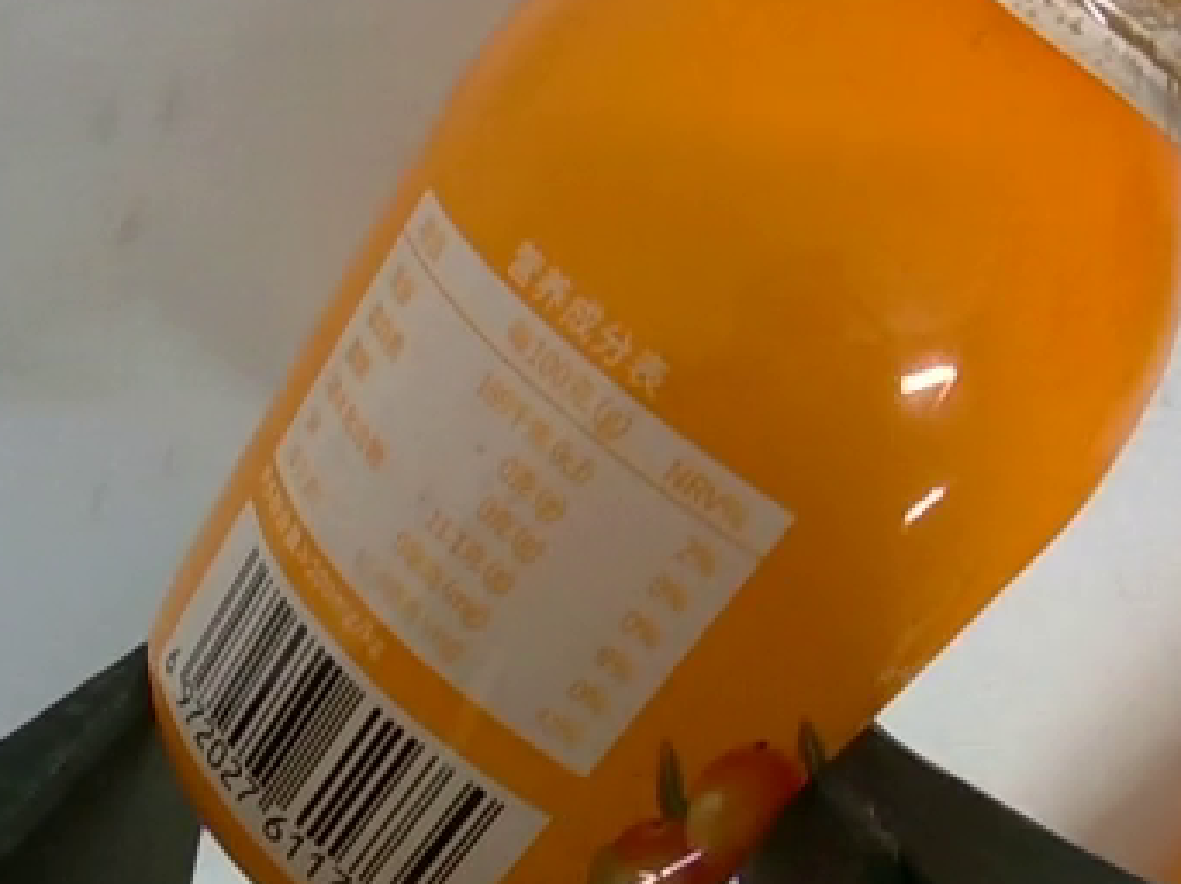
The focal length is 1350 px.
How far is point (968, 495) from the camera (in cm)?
9.6
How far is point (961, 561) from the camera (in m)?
0.100
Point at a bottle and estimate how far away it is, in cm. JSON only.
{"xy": [751, 326], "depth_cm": 9.2}
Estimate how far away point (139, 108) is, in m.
0.157
